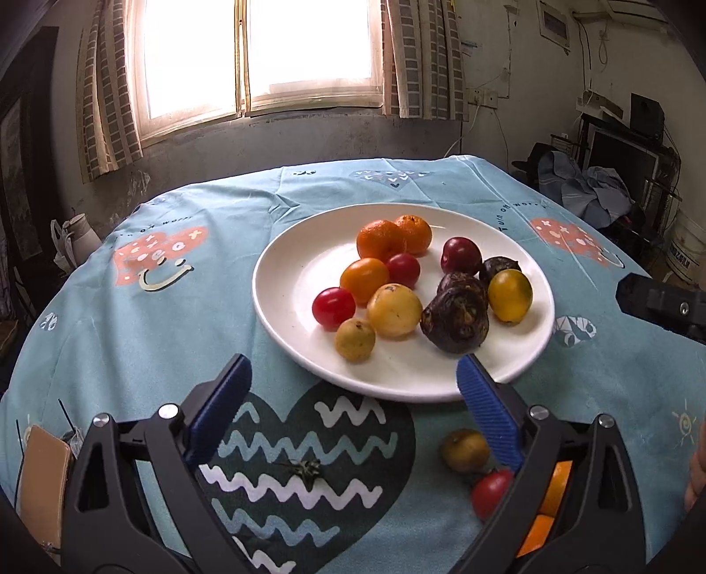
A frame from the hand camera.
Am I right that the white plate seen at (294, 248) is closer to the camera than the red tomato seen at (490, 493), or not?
no

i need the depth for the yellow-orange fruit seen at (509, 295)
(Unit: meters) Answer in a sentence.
The yellow-orange fruit seen at (509, 295) is at a depth of 0.182 meters.

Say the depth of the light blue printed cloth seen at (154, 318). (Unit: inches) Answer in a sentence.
The light blue printed cloth seen at (154, 318) has a depth from the camera of 8.0 inches.

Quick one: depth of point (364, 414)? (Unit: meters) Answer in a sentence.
The estimated depth of point (364, 414) from the camera is 0.151 meters.

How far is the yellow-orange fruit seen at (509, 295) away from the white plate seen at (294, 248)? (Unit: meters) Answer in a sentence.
The yellow-orange fruit seen at (509, 295) and the white plate seen at (294, 248) sit about 0.198 meters from each other.

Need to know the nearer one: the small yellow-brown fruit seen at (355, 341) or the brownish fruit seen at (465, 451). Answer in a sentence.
The nearer to the camera, of the small yellow-brown fruit seen at (355, 341) and the brownish fruit seen at (465, 451), is the brownish fruit.

